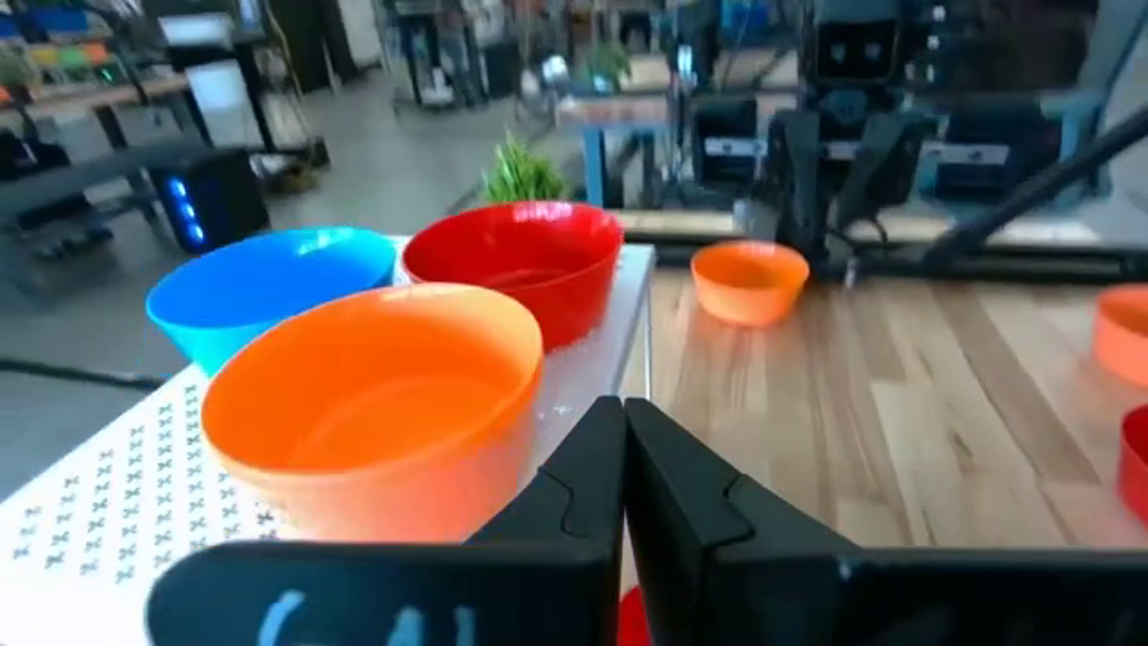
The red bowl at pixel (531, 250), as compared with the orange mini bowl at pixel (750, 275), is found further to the left in the image.
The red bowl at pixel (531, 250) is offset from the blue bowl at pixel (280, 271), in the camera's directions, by 14.5 cm right, 1.6 cm up and 2.9 cm forward.
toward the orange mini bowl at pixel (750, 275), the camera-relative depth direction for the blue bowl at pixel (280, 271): farther
